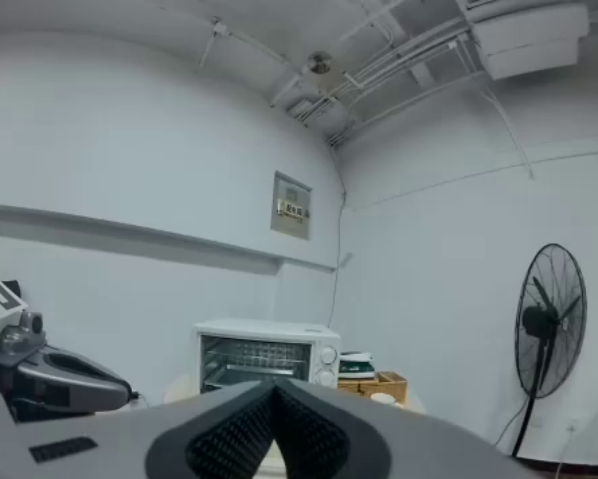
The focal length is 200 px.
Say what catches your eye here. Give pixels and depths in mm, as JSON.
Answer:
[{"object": "toaster oven", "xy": [268, 353], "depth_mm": 704}]

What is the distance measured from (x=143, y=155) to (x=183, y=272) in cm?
83.3

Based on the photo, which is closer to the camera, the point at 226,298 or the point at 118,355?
the point at 118,355

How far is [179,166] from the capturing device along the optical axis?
4.056 ft

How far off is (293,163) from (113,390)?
208.5cm

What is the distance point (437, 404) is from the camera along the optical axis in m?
1.082

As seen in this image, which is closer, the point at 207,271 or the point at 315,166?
the point at 207,271

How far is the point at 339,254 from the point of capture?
2.159 metres

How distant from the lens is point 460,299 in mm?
1257

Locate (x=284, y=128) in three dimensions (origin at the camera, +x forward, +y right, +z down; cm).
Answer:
(201.6, -13.0, -113.9)

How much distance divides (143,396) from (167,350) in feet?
1.221

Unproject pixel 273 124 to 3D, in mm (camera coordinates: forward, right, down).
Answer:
(1928, -227, -1141)

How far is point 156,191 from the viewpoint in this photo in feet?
3.623

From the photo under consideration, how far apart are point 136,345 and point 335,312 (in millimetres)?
1762

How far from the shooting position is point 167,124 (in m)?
1.221

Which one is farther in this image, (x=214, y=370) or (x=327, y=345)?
(x=214, y=370)

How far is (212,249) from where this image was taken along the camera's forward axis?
142.7cm

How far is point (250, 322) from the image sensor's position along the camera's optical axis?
2.198 ft
